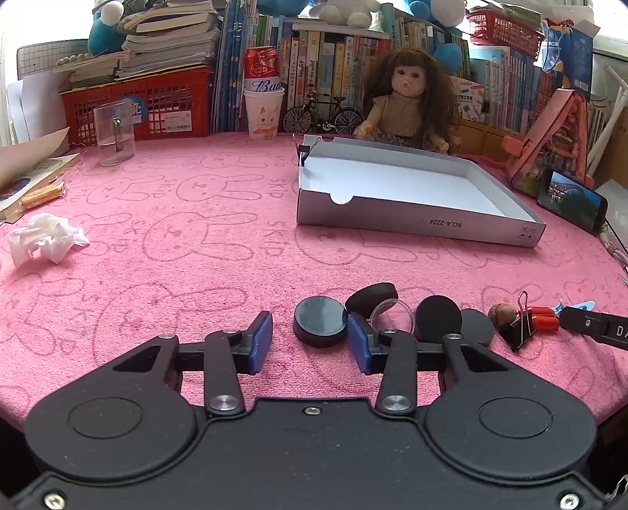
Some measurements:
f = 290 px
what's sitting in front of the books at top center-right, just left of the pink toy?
a doll with long brown hair
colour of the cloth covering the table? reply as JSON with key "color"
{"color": "pink"}
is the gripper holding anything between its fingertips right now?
no, nothing gripped
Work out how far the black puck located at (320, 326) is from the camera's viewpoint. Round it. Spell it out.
seventeen centimetres
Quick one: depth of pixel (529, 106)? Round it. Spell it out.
fifty-seven centimetres
